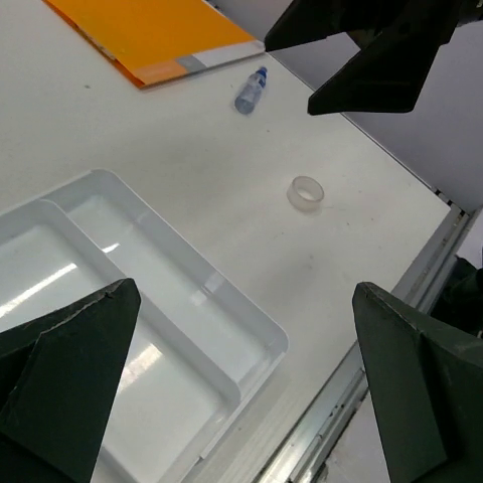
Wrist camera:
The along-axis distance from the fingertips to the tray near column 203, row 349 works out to 81 mm.
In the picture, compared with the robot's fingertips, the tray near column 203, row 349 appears lower.
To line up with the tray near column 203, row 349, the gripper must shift left.
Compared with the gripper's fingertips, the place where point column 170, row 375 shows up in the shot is lower.
